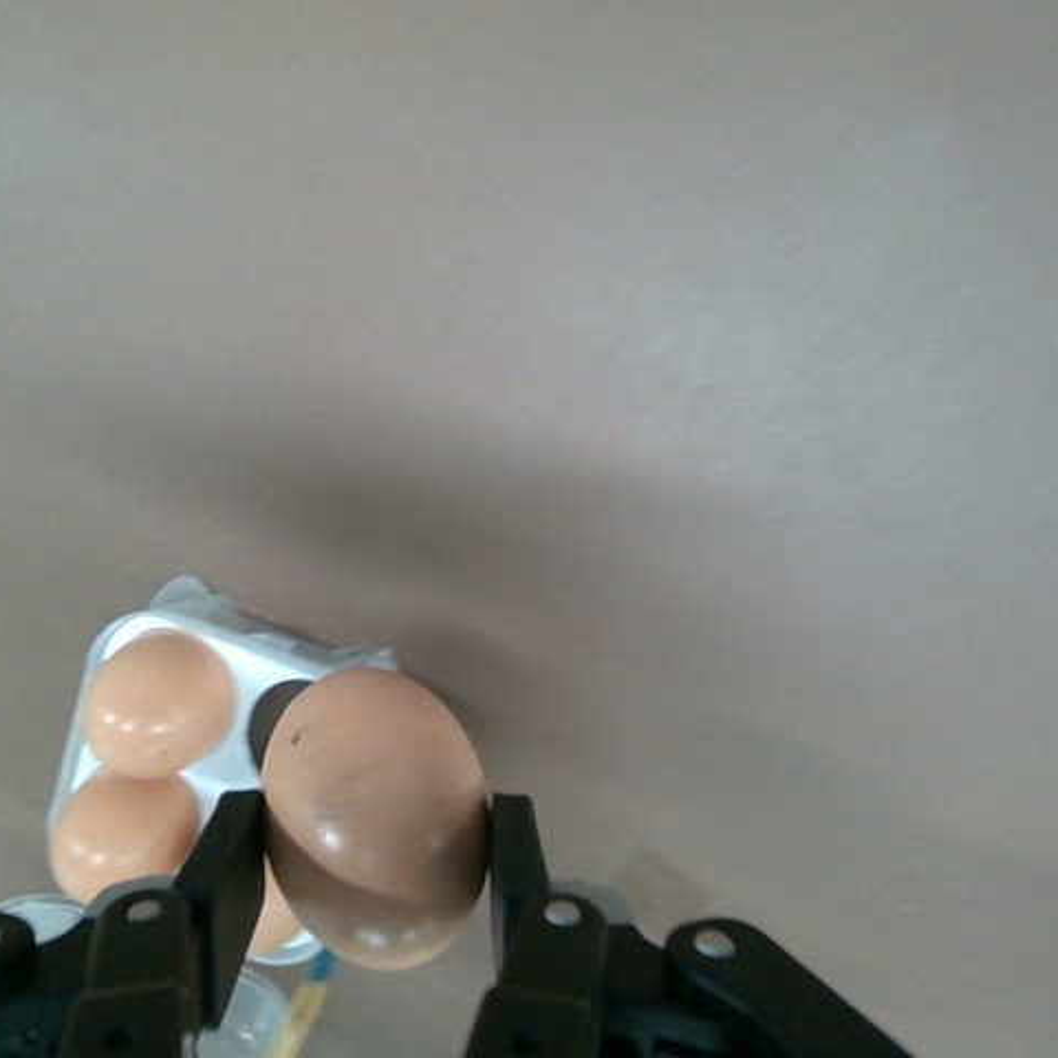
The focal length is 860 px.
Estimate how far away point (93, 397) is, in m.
0.294
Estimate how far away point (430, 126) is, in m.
0.264
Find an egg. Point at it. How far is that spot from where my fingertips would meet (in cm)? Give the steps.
Where the fingertips would meet: pixel (381, 843), depth ≈ 16.4 cm
Egg: pixel (159, 704), depth ≈ 24.6 cm
Forward = object depth − fingertip depth = 24.6 − 16.4 = 8.2 cm
Right of the fingertips ≈ -6.9 cm
Down from the fingertips ≈ -1.0 cm
Total distance = √(forward² + right² + down²) = √(8.2² + (-6.9)² + (-1.0)²) = 10.8 cm
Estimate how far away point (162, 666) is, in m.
0.251
